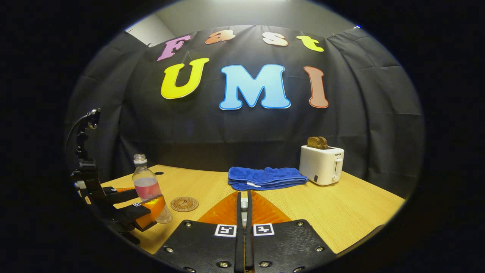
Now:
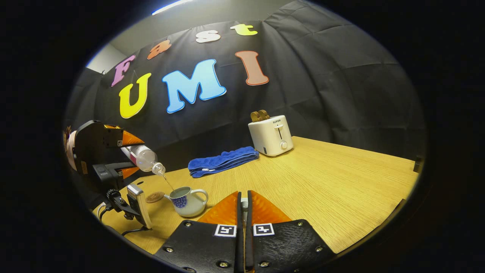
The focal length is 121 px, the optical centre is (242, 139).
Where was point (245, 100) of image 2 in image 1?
[303, 120]
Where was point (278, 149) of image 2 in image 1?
[328, 180]
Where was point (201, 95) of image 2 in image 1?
[262, 101]
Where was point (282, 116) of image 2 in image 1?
[342, 150]
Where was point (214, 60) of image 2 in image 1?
[283, 68]
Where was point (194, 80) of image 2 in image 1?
[258, 82]
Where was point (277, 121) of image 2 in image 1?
[338, 155]
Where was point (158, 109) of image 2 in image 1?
[209, 100]
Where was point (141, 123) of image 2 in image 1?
[183, 110]
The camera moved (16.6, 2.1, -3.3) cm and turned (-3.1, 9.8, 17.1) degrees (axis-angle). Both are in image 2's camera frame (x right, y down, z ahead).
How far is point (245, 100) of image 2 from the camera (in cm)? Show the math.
Same point in image 1: (303, 120)
Lens distortion: too large to triangulate
Depth by eye ≈ 68.4 cm
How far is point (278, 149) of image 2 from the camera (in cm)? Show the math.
Same point in image 1: (328, 180)
Lens distortion: too large to triangulate
Depth by eye ≈ 46.6 cm
